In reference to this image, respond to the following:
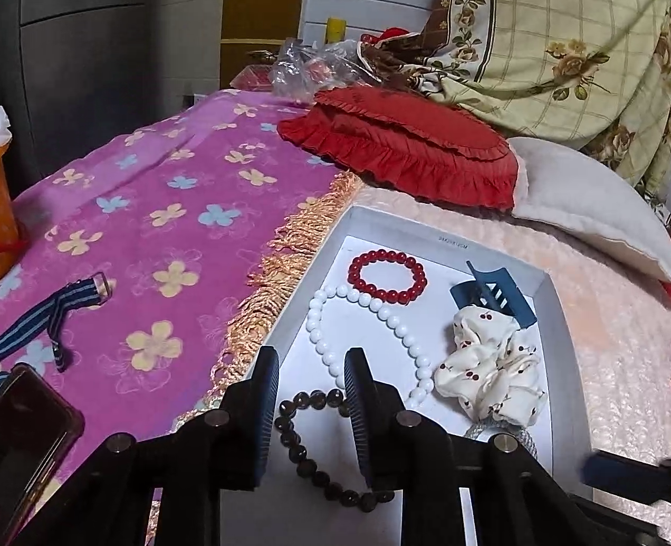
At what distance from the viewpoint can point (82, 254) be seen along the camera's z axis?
9.20 inches

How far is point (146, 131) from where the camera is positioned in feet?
1.47

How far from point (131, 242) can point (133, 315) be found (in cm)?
9.2

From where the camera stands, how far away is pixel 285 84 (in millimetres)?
652

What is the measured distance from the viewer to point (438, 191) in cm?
37.1

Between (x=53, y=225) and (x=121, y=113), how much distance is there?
41.03 inches

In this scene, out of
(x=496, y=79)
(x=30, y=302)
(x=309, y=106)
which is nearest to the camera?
(x=30, y=302)

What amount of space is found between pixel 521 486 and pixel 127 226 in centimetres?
34.6

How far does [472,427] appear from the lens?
0.17m

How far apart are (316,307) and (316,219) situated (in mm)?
125

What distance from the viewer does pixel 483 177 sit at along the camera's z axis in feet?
1.22

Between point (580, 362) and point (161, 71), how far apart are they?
5.621 feet

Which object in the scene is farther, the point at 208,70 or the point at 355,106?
the point at 208,70

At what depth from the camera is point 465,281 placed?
265 millimetres

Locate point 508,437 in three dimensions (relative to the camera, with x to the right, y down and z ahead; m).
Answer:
(0.044, 0.040, 0.066)

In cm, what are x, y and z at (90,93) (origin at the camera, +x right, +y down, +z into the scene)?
(-80.8, -62.2, 73.9)

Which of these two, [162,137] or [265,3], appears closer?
[162,137]

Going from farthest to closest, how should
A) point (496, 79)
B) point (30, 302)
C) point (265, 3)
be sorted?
point (265, 3), point (496, 79), point (30, 302)

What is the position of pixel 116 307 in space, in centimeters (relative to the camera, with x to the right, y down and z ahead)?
(-16.3, 2.5, 20.2)

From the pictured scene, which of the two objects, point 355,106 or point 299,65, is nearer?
point 355,106

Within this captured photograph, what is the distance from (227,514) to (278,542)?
2.8 cm

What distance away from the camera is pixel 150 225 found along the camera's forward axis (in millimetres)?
279

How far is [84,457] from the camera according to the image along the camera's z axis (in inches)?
4.72
